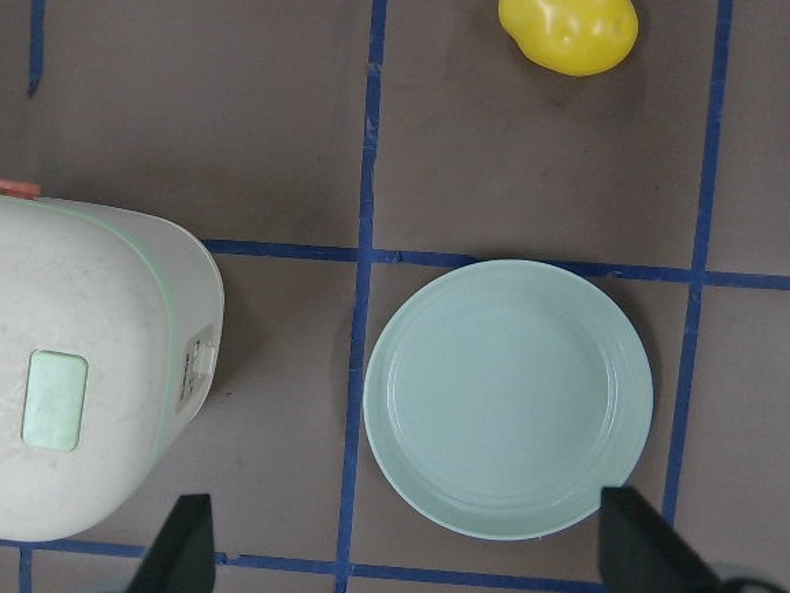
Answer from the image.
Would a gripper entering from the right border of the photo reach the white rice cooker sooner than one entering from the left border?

No.

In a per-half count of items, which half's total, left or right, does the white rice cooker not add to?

Right.

